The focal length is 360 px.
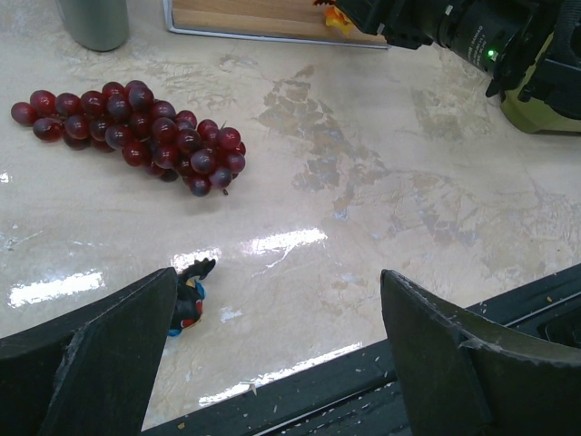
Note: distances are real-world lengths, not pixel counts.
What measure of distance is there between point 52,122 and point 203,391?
26.8cm

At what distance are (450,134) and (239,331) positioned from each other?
1.270 ft

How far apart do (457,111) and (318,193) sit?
0.899 ft

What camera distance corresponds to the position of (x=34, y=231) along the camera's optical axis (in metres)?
0.294

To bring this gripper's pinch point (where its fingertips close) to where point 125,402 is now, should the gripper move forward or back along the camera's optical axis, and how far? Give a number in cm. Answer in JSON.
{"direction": "back", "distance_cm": 4.6}

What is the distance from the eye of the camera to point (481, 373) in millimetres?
71

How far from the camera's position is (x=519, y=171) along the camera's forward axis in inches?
20.44

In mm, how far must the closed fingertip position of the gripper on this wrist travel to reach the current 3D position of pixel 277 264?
209

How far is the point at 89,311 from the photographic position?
0.097 m

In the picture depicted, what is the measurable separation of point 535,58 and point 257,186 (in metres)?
0.266

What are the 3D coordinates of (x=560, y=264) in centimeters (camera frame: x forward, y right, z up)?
(49.0, 37.0, -6.2)

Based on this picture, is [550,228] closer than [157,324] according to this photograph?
No

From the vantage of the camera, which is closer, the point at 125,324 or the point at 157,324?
the point at 125,324

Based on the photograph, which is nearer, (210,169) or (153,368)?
(153,368)

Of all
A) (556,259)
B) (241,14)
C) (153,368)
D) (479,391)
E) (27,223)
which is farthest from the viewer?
(556,259)

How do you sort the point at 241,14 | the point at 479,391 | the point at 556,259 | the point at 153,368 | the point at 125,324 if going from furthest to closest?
1. the point at 556,259
2. the point at 241,14
3. the point at 153,368
4. the point at 125,324
5. the point at 479,391

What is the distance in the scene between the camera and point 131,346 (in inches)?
4.17

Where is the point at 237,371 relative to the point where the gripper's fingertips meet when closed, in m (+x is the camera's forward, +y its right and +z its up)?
(0.167, -0.045, -0.110)

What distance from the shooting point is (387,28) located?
332 mm

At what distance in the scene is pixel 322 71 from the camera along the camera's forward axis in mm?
450

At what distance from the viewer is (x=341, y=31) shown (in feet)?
1.512

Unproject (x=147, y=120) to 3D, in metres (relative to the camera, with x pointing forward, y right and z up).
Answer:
(0.295, -0.125, 0.084)

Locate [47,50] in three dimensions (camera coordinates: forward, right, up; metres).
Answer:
(0.342, -0.243, 0.166)

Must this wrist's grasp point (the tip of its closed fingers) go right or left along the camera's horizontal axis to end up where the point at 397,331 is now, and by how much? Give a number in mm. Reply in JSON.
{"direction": "right", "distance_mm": 44}

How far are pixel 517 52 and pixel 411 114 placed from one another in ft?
0.688

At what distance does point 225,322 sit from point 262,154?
0.178 meters

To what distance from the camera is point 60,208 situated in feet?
1.002
